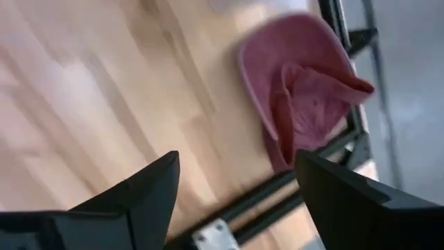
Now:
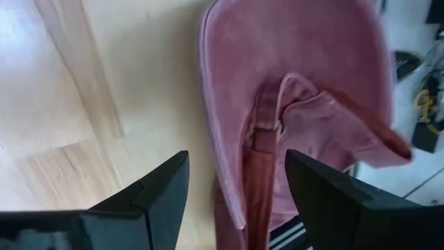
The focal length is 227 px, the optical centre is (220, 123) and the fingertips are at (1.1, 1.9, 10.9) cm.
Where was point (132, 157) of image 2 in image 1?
[221, 121]
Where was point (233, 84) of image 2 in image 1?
[258, 76]
